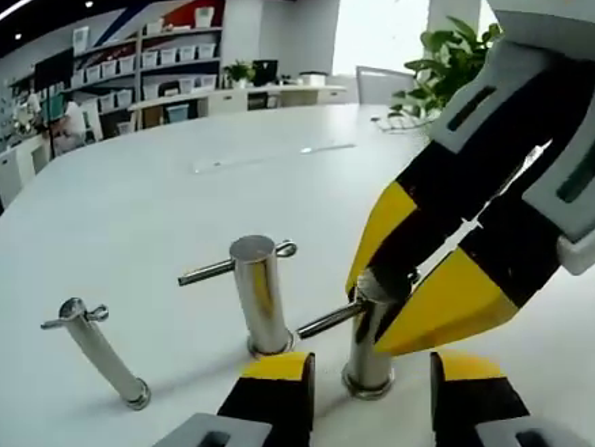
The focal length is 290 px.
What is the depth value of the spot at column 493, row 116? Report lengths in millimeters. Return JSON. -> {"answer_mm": 78}
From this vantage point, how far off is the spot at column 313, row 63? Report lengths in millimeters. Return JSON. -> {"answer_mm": 4481}
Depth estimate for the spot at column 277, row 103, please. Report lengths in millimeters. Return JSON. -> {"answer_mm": 3716}
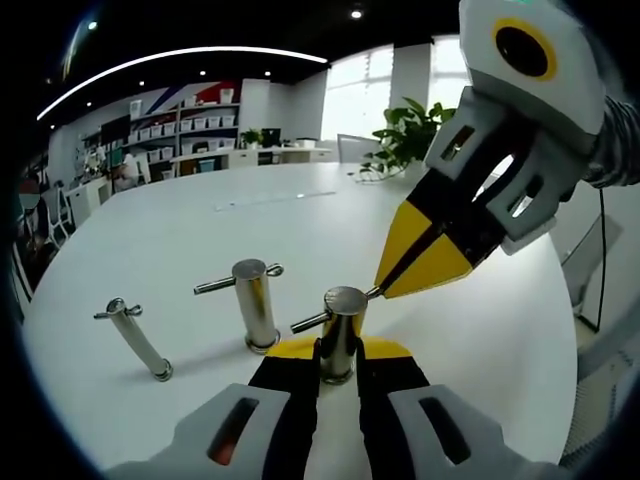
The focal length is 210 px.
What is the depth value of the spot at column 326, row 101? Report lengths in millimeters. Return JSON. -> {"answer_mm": 3735}
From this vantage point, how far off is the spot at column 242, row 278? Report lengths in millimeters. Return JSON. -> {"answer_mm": 99}
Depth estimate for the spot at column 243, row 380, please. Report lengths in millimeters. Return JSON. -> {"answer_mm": 104}
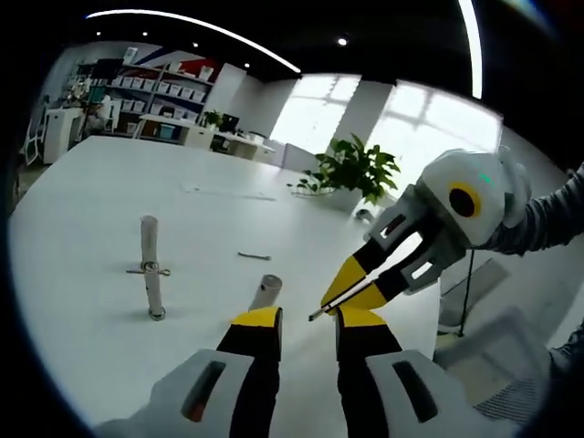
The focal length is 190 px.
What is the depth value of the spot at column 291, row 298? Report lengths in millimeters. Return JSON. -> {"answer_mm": 245}
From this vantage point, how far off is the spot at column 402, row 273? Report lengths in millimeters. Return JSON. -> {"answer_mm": 137}
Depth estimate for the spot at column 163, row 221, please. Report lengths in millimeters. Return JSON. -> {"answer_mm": 256}
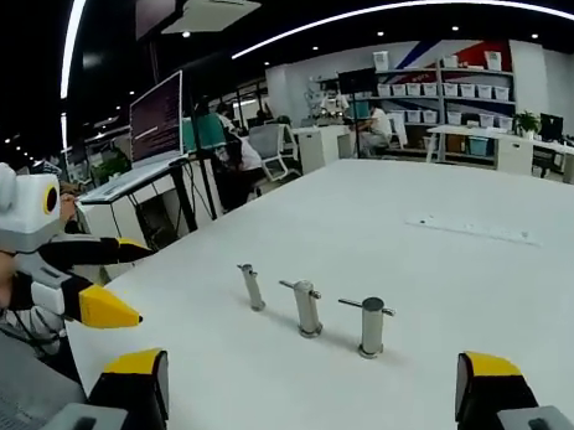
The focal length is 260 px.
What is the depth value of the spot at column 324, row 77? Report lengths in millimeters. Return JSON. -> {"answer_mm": 5324}
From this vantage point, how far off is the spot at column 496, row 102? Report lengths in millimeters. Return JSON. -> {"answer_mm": 3192}
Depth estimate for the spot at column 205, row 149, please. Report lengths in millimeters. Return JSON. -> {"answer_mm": 1793}
